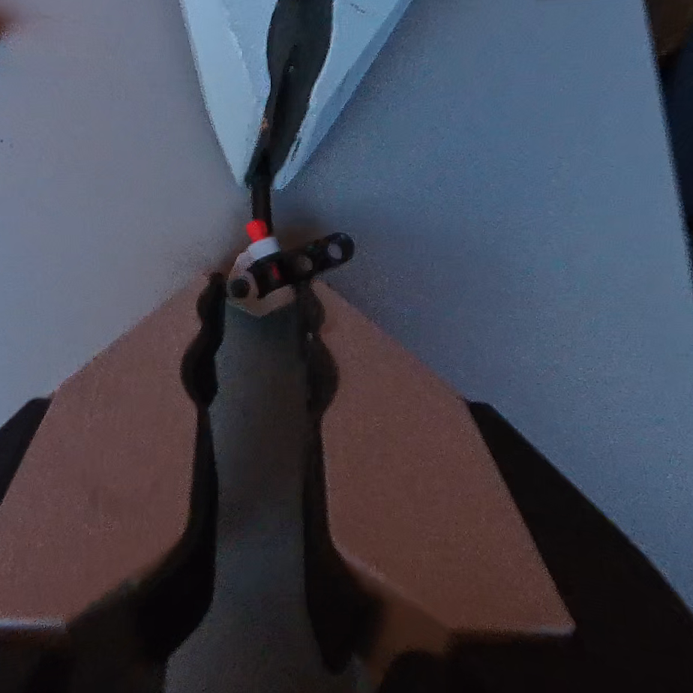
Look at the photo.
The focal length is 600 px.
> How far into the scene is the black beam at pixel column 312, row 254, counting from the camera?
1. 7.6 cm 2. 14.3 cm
2
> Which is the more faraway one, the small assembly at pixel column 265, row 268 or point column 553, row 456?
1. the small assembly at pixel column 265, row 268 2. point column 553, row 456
2
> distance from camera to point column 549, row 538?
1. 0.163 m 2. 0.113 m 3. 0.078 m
3
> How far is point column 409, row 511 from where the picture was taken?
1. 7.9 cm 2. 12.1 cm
1
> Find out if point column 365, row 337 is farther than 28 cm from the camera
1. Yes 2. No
2
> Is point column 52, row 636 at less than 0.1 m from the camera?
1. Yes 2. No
1
